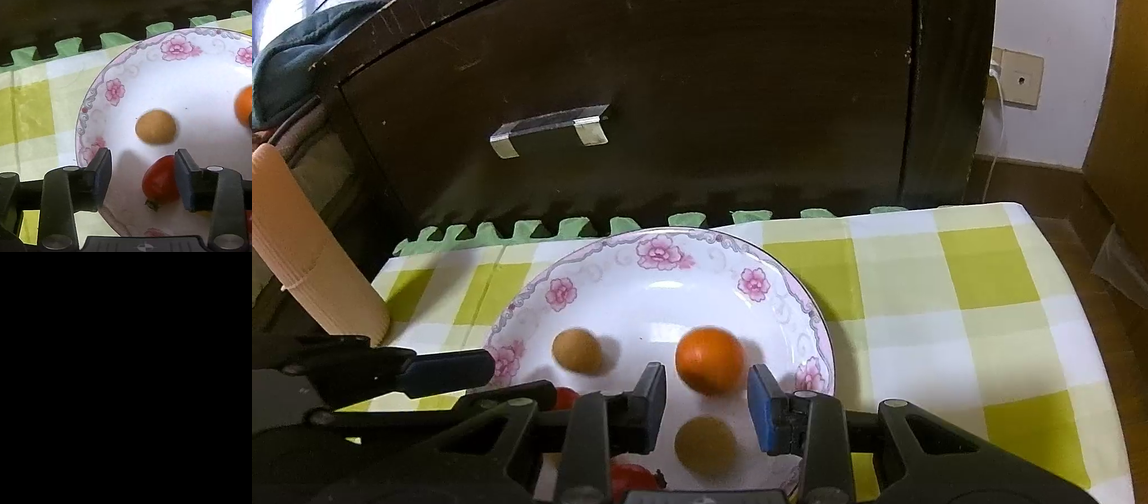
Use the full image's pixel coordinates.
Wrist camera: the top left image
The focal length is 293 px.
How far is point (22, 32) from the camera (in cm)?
26.5
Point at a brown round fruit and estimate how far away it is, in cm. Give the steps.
Pixel: (155, 127)
Endpoints: (135, 128), (176, 125)
Size in pixels = sqrt((176 - 135)**2 + (128 - 125)**2) = 41 px
Physical size ~ 3.0 cm
Distance from the camera = focal length * physical size / size in pixels = 293 * 3.0 / 41 = 21.4 cm
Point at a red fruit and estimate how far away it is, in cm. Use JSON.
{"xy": [161, 183], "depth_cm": 16.8}
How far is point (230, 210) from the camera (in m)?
0.074
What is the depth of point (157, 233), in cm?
15.7
